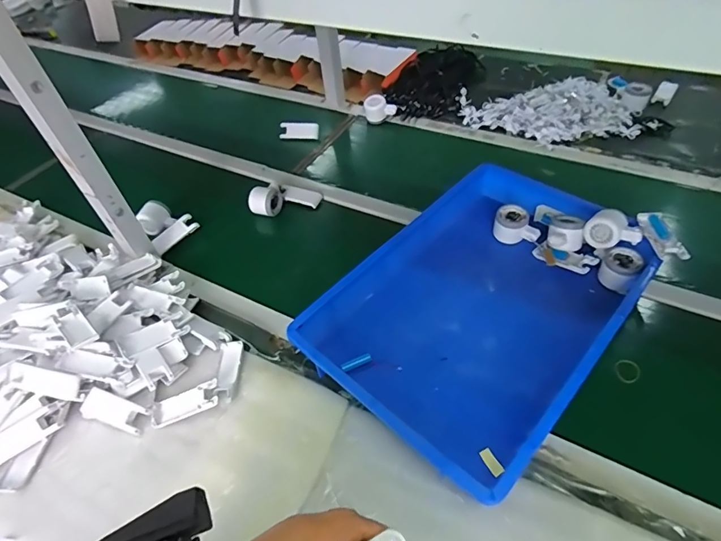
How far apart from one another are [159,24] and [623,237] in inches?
63.81

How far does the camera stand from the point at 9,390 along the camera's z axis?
2.158 feet

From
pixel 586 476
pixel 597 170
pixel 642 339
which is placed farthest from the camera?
pixel 597 170

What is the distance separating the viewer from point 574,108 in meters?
1.053

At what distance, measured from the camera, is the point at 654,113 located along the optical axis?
1.074m

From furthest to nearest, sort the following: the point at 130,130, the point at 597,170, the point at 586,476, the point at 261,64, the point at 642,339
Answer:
1. the point at 261,64
2. the point at 130,130
3. the point at 597,170
4. the point at 642,339
5. the point at 586,476

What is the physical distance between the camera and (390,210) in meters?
0.956

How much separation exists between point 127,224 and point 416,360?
56.0cm

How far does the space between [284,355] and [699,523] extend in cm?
57.3

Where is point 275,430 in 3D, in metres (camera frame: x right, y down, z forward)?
(-0.120, 0.226, 0.622)

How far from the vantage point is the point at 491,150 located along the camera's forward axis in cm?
106.2

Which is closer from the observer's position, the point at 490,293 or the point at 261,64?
the point at 490,293

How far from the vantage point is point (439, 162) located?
1.114 metres

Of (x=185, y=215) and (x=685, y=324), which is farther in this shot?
(x=185, y=215)

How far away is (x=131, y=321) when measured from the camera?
720 millimetres

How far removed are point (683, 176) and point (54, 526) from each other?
124.1 cm

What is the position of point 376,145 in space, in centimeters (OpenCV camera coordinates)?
(4.2, -33.6, 118.6)

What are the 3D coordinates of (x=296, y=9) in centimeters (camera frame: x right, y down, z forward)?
(-5.2, -21.2, 35.9)

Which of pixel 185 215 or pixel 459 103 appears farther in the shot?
pixel 459 103

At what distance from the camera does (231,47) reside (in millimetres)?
1413

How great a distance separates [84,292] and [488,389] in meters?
0.678

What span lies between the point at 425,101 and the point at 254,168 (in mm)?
491

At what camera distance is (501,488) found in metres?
0.496
